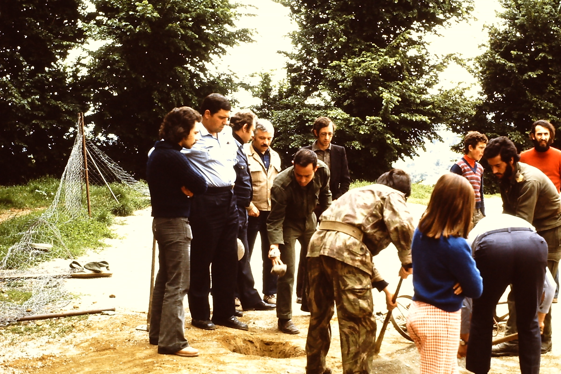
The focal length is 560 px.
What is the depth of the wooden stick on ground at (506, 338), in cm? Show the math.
Edge pixels: (491, 342), (518, 335)
Actual span ≈ 20.7 cm
Span in the image = √((518 - 491)² + (342 - 335)²) = 28 px
Distance from the camera = focal length · actual span / span in the image = 560 · 20.7 / 28 = 414.0 cm
